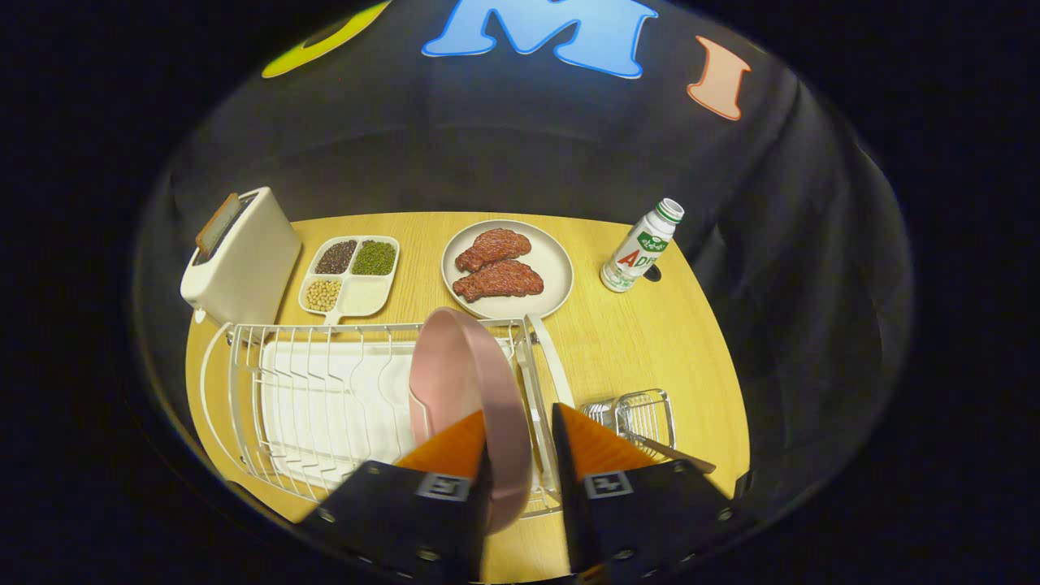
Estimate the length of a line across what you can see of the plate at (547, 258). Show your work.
True span: about 19.8 cm
Edges: (442, 268), (572, 268)
Span in pixels = 572 - 442 = 130 px
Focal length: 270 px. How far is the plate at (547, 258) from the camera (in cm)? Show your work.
Depth = focal length * true span / span in pixels = 270 * 19.8 / 130 = 41.1 cm
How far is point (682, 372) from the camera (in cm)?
37.1
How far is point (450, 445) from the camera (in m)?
0.096
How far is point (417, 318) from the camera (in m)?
0.328
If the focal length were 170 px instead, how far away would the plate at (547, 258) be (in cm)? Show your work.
Depth = focal length * true span / span in pixels = 170 * 19.8 / 130 = 25.9 cm
